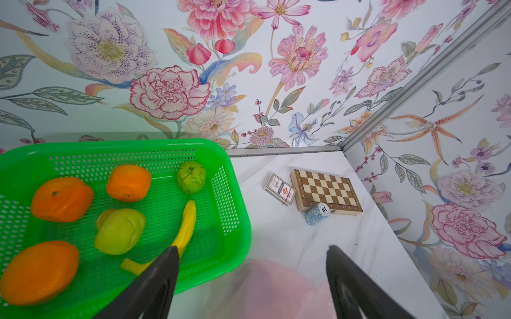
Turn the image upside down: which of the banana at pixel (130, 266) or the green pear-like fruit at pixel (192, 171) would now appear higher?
the banana
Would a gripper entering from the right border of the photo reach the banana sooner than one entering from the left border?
no
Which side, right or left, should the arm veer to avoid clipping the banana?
right
